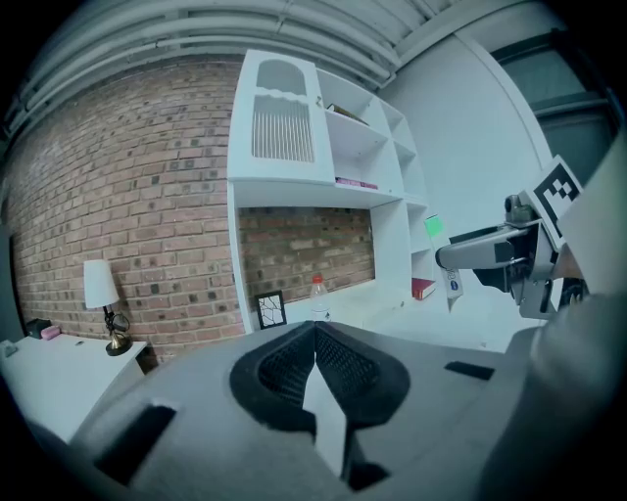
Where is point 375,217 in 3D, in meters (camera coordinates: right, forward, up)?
(0.353, 0.791, 0.181)

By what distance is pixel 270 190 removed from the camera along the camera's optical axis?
42.2 centimetres

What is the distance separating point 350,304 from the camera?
58.4 cm

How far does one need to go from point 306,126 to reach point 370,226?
28.28 inches

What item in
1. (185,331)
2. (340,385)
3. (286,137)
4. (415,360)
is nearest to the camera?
(415,360)

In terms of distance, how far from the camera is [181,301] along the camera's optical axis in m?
0.49

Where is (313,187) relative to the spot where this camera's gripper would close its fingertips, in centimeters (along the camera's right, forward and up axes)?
(-0.6, 32.9, 24.7)

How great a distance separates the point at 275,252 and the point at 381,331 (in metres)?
0.54

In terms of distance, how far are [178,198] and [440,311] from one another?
1.22 m

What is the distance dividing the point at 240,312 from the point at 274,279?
0.723ft

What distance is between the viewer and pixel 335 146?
0.67 m

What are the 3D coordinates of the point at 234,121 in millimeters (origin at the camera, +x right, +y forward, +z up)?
(-210, 292, 342)

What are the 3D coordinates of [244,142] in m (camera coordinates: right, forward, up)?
(-0.176, 0.309, 0.275)

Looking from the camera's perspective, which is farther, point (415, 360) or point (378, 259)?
point (378, 259)

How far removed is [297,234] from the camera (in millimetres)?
716

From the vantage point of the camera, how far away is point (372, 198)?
0.60 metres

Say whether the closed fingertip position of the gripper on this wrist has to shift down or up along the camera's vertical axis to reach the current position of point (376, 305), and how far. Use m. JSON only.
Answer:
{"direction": "down", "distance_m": 0.167}

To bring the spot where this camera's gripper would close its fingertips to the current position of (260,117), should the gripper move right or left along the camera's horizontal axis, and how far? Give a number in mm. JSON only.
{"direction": "left", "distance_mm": 161}

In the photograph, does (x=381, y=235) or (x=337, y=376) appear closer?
(x=337, y=376)

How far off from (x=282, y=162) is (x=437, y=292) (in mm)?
958

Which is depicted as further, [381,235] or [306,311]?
[381,235]

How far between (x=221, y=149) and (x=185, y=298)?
0.70m

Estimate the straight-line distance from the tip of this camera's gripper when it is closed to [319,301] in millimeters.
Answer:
347

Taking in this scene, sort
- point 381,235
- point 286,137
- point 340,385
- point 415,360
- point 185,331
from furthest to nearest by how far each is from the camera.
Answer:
1. point 381,235
2. point 185,331
3. point 286,137
4. point 340,385
5. point 415,360

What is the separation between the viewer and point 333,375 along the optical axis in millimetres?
78

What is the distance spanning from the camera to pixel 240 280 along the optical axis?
32.7 cm

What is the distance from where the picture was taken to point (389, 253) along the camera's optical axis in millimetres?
734
